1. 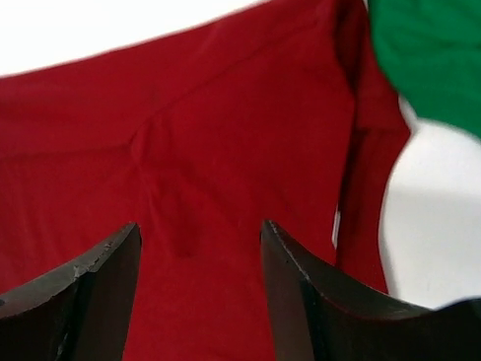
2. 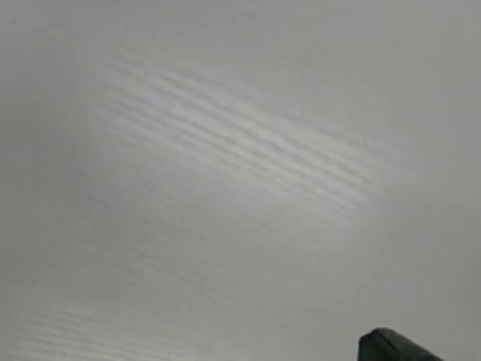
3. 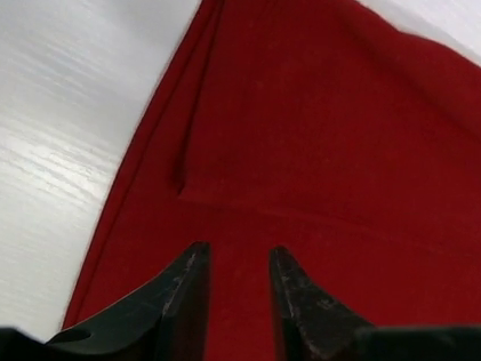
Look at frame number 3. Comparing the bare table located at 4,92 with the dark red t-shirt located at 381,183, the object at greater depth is the dark red t-shirt.
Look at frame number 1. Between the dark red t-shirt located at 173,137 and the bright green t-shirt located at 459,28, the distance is 8.2in.
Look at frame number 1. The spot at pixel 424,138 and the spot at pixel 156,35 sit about 9.1in from each other.
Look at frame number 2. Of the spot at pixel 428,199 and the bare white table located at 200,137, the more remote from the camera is the spot at pixel 428,199.
